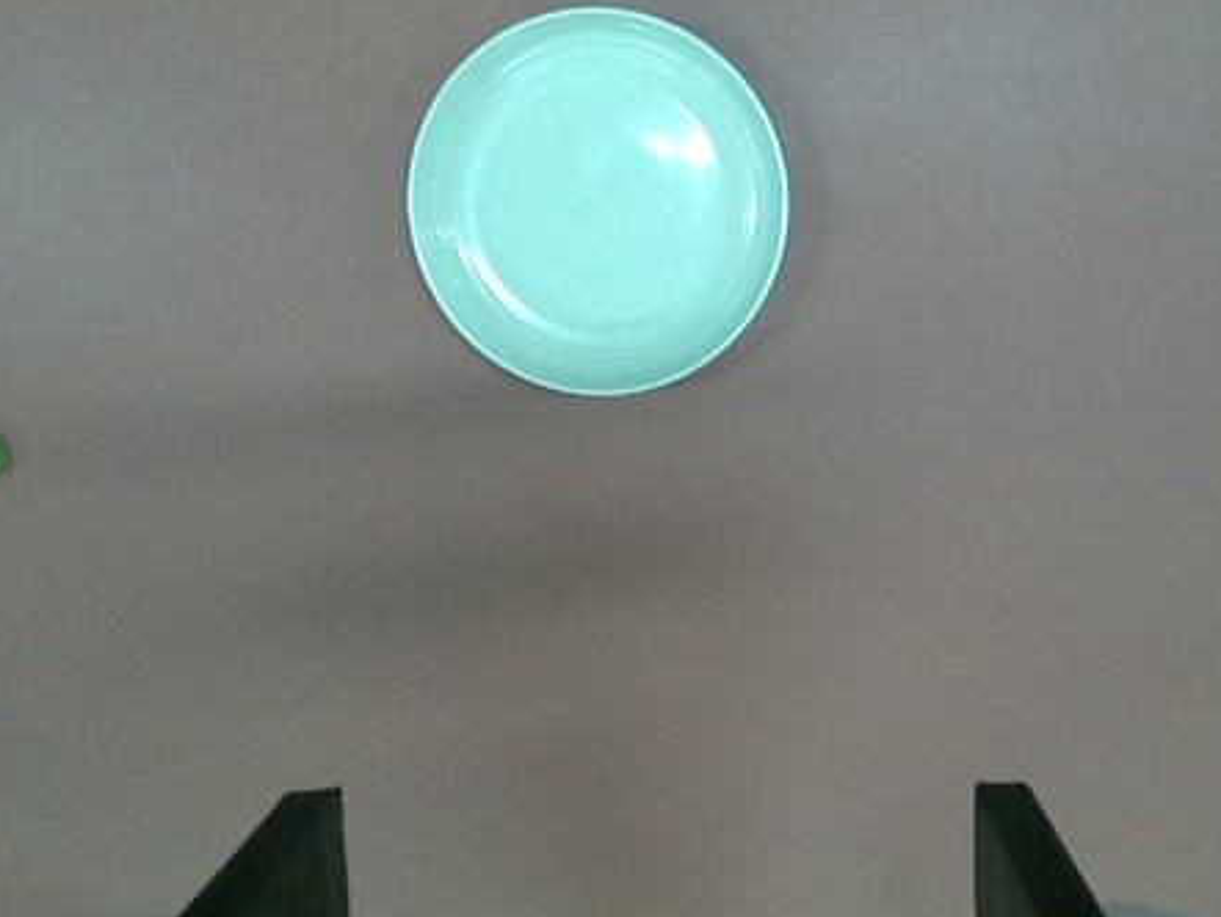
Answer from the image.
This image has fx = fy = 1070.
Give your best guess for how wide the mint green plate @ (598, 169) is.
Roughly 197 mm.

